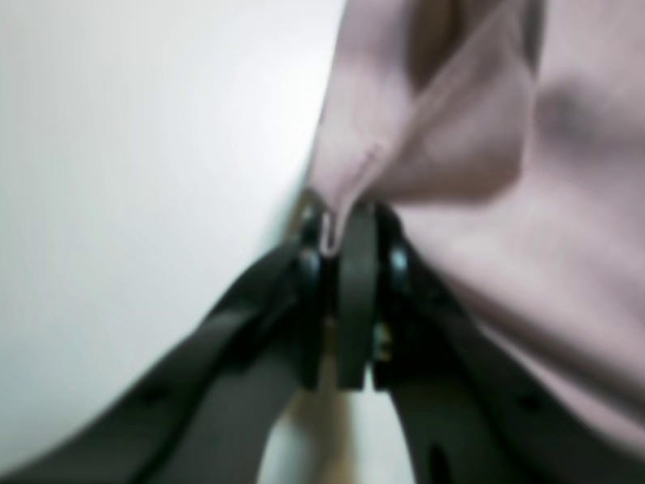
Measured from the camera, the surface at column 292, row 102 is 14.4 centimeters away.
Relative to the camera, the surface at column 376, row 106 sits at a depth of 14.1 centimeters.
In this image, the depth of the surface at column 537, row 279 is roughly 13.7 centimeters.
Looking through the camera, the surface at column 433, row 38 is about 14.6 centimeters away.
The distance from the camera to the surface at column 222, row 33 comes out to 14.3 centimeters.
